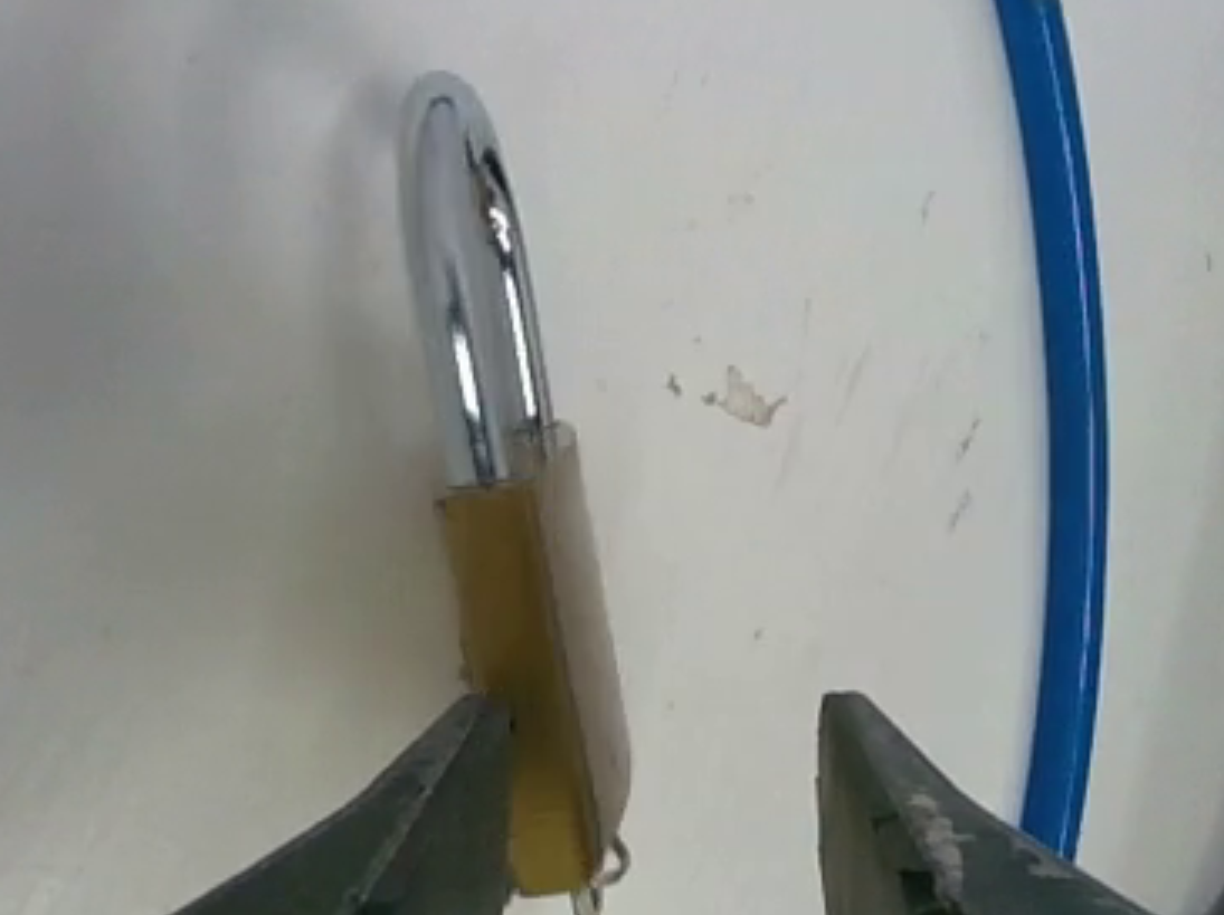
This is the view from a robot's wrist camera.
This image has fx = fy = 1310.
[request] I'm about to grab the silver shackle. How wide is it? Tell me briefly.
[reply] I'd say 1.7 cm.
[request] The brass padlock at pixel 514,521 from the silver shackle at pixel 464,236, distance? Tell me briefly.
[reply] Best guess: 4.4 cm.
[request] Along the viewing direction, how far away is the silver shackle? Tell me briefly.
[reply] Roughly 19.2 cm.
